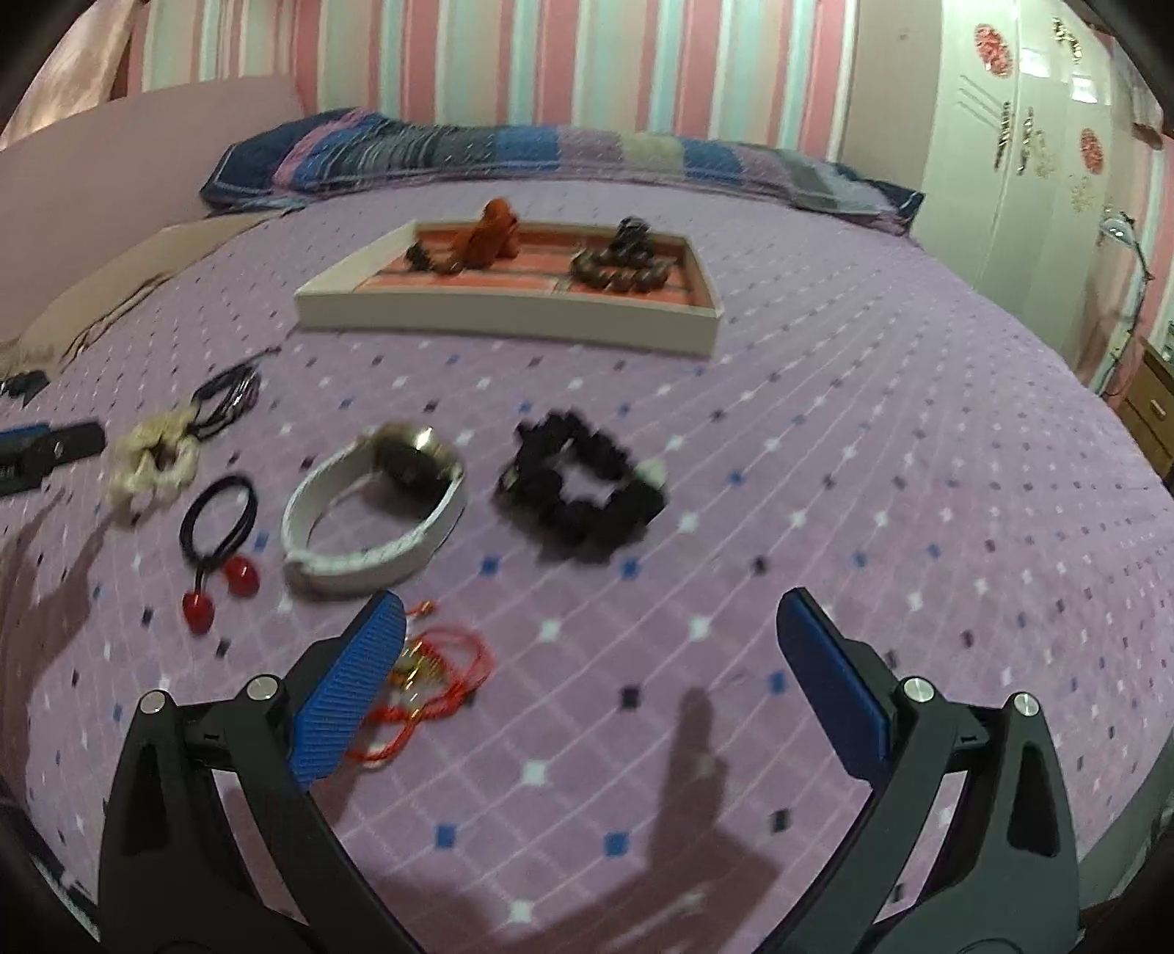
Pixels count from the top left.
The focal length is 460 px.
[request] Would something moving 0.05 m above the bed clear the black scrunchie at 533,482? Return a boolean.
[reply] true
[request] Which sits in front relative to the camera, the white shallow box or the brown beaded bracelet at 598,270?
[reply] the white shallow box
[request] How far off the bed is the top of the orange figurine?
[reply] 0.059 m
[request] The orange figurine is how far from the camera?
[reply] 0.400 m
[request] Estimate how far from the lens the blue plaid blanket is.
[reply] 0.909 m
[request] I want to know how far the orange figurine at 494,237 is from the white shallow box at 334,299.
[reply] 0.177 m
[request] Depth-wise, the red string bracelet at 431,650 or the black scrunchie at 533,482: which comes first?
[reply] the red string bracelet
